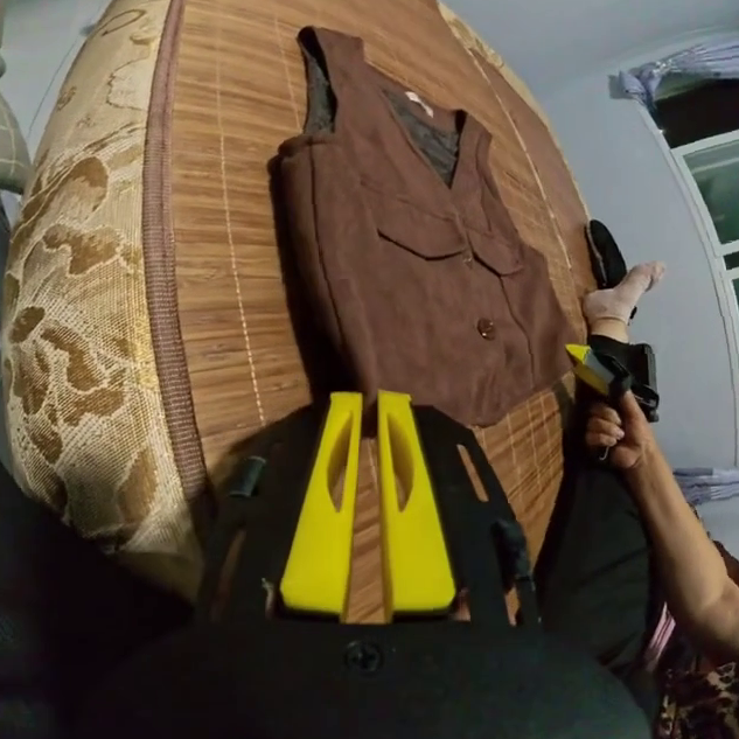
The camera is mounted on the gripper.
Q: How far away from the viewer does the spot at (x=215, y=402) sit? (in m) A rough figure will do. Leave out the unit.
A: 0.16
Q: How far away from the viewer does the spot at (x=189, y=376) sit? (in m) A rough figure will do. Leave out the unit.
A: 0.15
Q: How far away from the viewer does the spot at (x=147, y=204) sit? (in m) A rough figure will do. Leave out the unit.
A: 0.15
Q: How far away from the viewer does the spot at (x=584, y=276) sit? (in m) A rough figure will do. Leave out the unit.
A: 0.81
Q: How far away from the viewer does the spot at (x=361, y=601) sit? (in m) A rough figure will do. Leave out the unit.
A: 0.19
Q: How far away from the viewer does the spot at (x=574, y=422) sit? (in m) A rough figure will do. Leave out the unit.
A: 0.55
